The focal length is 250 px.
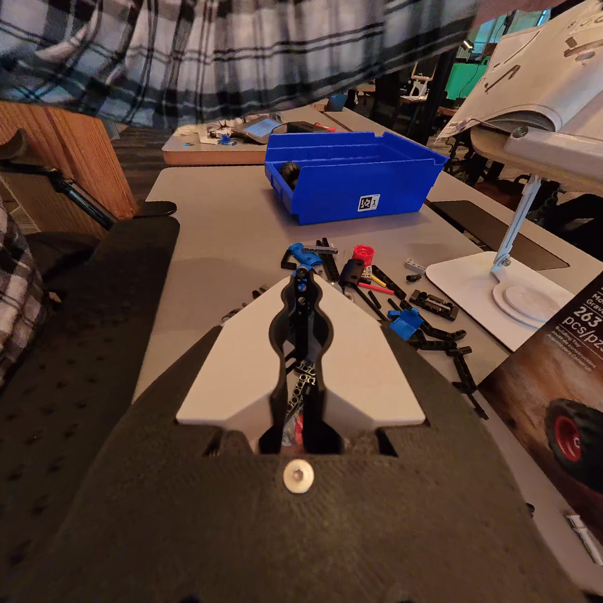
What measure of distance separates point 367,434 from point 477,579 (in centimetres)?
2.7

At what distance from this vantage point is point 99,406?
199 millimetres

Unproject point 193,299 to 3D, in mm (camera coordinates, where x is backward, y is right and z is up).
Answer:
(-315, -135, 3)

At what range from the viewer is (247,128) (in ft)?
2.416

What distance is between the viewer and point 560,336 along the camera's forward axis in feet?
0.567

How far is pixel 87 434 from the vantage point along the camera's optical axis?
0.605 ft

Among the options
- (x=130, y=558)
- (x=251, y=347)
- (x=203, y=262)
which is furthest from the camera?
(x=203, y=262)

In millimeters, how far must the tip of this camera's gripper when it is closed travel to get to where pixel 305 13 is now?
213

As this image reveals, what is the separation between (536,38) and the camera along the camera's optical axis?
276mm

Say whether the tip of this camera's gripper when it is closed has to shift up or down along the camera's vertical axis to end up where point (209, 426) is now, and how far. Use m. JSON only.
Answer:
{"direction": "down", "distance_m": 0.046}

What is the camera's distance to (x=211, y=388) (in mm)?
71

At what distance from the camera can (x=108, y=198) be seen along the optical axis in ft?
2.018

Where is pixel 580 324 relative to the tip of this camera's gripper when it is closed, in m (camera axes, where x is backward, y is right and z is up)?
(-0.009, 0.177, -0.030)

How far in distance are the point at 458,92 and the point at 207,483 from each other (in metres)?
3.311

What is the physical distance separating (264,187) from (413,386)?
59.8cm

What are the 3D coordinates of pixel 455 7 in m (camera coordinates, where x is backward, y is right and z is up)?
(-0.180, 0.109, 0.209)

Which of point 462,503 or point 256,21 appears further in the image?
point 256,21

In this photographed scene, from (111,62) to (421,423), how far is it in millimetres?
330

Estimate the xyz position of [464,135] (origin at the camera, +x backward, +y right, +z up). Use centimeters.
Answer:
(-204.9, 131.6, 134.4)

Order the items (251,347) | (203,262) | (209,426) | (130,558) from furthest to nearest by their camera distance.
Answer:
(203,262) > (251,347) > (209,426) > (130,558)

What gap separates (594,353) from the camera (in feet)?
0.514

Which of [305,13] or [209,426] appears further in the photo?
[305,13]

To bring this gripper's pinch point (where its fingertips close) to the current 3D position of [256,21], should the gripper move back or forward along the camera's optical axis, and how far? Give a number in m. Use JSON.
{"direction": "forward", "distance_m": 0.054}

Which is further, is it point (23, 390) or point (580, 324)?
point (23, 390)

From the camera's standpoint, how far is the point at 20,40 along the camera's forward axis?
0.177 m

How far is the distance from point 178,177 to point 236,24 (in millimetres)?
465

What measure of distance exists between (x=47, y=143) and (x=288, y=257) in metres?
0.553
